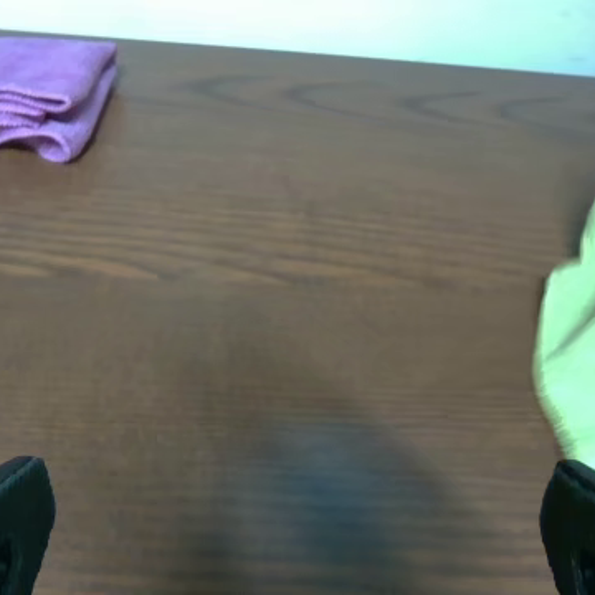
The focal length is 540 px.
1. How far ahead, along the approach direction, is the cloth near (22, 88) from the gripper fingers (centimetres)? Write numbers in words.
Thirty-two centimetres.
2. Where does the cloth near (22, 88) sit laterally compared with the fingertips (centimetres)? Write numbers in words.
Left by nineteen centimetres.
